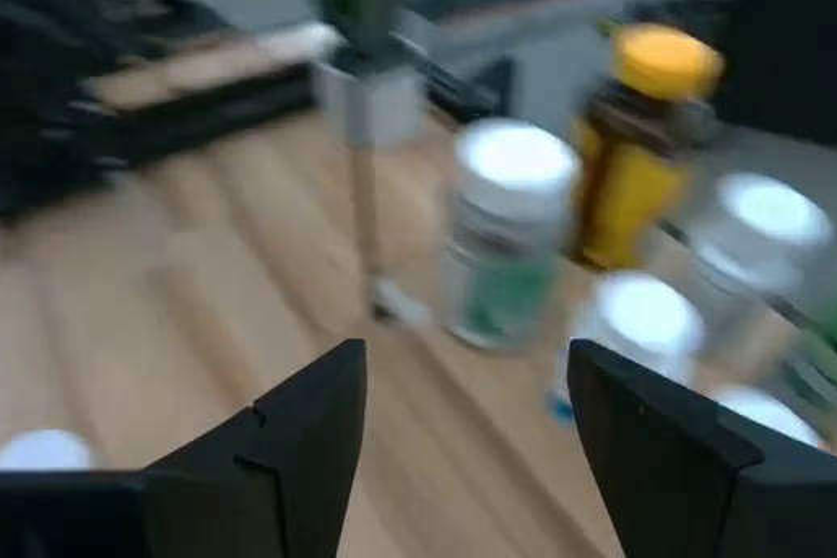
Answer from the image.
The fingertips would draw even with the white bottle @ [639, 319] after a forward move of 10.2 cm.
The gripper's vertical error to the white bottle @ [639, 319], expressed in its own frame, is 4.1 cm down.
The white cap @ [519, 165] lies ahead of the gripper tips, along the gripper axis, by 13.8 cm.
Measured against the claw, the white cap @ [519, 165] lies right.
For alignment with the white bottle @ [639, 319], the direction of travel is right.
